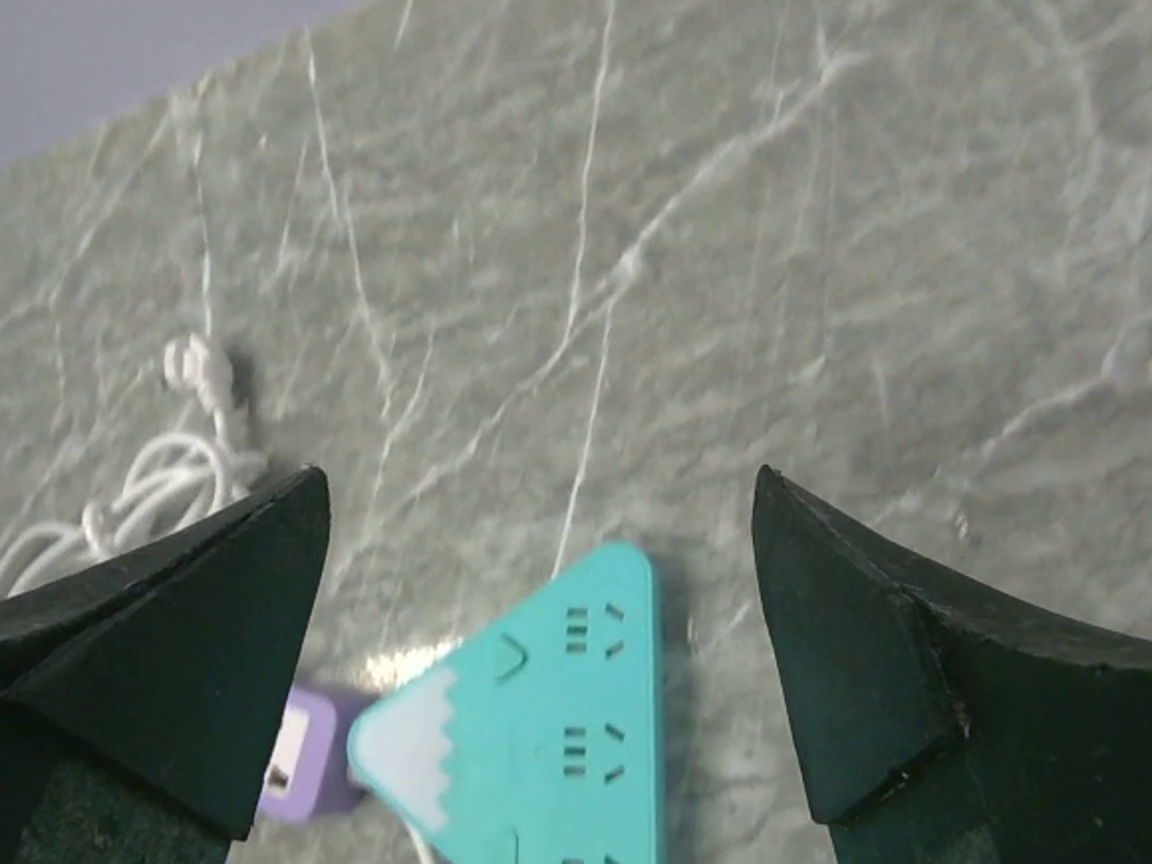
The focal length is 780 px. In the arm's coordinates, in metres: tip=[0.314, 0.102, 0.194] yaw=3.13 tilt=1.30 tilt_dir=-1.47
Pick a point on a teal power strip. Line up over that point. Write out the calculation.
Teal power strip: pixel (519, 751)
Where the gripper would land: (736, 610)
Error right in the image: about -0.074 m
Error up in the image: about -0.051 m
Image right, in the arm's axes = (cos(yaw), sin(yaw)) = (cos(3.13), sin(3.13)) = (-1.000, 0.012)
Image up, in the arm's axes = (-sin(yaw), cos(yaw)) = (-0.012, -1.000)
Move = error right * image right + error up * image up = -0.074 * (-1.000, 0.012) + (-0.051) * (-0.012, -1.000) = (0.075, 0.050) m
New position = tip + move = (0.314, 0.102) + (0.075, 0.050) = (0.389, 0.152) m
Distance to move = sqrt(0.075^2 + 0.050^2) = 0.090 m
Already lined up (within 0.02 m)? 0.090 >= 0.02, so no
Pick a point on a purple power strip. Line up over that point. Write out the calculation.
Purple power strip: pixel (306, 777)
Where the gripper would land: (736, 610)
Error right in the image: about -0.172 m
Error up in the image: about -0.063 m
Image right, in the arm's axes = (cos(yaw), sin(yaw)) = (cos(3.13), sin(3.13)) = (-1.000, 0.012)
Image up, in the arm's axes = (-sin(yaw), cos(yaw)) = (-0.012, -1.000)
Move = error right * image right + error up * image up = -0.172 * (-1.000, 0.012) + (-0.063) * (-0.012, -1.000) = (0.173, 0.061) m
New position = tip + move = (0.314, 0.102) + (0.173, 0.061) = (0.487, 0.163) m
Distance to move = sqrt(0.173^2 + 0.061^2) = 0.183 m
Already lined up (within 0.02 m)? 0.183 >= 0.02, so no
